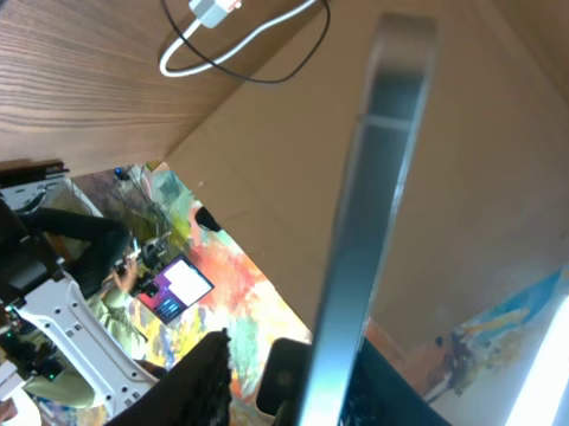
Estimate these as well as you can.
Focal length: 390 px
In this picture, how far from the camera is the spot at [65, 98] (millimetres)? 463 mm.
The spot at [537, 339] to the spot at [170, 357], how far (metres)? 2.046 m.
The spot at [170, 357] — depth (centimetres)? 244.9 cm.
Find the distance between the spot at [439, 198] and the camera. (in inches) 33.9 in.
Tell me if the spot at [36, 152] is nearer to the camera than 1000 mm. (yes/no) Yes.
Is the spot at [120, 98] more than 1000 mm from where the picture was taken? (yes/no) No.
